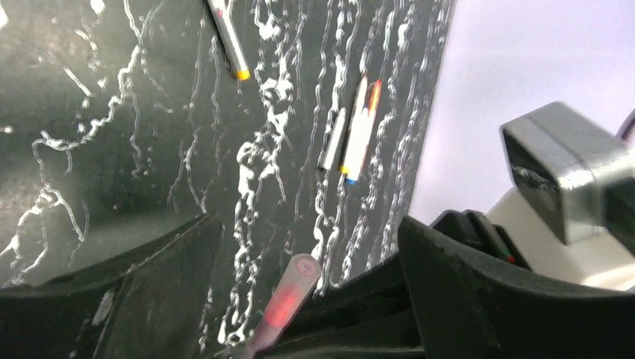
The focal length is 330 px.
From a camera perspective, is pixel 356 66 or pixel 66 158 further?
pixel 356 66

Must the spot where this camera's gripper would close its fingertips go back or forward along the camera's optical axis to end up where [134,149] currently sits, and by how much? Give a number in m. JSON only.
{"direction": "forward", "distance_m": 0.064}

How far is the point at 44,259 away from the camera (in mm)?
185

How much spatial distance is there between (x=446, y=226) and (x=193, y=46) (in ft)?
0.673

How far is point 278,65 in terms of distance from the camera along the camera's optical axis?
303 mm

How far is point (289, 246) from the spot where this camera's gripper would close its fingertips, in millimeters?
243

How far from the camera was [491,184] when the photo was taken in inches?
26.86

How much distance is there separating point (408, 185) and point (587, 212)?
59.8 centimetres

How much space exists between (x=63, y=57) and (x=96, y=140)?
0.047 m

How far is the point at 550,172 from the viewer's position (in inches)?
4.28

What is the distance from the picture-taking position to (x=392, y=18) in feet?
1.534

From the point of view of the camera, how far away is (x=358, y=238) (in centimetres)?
54.2

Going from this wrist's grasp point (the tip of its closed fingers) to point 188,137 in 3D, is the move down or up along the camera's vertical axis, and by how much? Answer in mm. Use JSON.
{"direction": "up", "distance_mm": 53}

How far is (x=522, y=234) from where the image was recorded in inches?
5.57

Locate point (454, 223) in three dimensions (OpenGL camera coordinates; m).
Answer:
(0.066, -0.019, -0.149)

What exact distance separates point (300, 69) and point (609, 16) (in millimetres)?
640

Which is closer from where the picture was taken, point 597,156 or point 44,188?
point 597,156

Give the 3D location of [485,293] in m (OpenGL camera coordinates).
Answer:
(0.040, -0.025, -0.073)

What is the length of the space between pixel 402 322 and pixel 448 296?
2.14 inches

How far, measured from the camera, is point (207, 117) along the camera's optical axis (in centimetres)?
25.3

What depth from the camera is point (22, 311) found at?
0.161 feet

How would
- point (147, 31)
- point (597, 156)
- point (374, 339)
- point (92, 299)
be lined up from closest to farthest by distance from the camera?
point (92, 299) < point (597, 156) < point (374, 339) < point (147, 31)

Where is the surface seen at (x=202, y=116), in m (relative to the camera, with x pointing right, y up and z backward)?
(-0.084, 0.051, -0.250)

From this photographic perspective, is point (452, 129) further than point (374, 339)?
Yes

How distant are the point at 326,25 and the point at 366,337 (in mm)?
315

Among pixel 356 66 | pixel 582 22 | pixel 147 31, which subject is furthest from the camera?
pixel 582 22

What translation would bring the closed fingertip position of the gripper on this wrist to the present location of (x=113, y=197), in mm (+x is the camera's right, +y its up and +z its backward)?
(-127, 9, -60)
